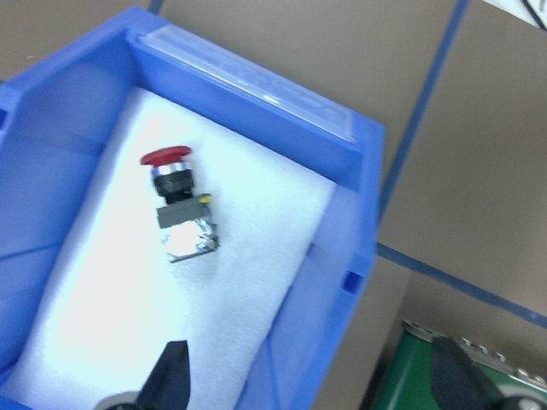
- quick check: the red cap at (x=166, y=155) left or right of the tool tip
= left
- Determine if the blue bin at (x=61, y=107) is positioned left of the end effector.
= yes
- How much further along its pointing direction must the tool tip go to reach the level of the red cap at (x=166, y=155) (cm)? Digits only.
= 11.9
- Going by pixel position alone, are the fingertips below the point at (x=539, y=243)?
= yes
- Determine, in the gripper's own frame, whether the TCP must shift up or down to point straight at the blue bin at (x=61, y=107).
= up
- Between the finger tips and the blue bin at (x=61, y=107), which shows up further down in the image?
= the finger tips
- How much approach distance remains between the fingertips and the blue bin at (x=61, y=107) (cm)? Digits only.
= 7.9
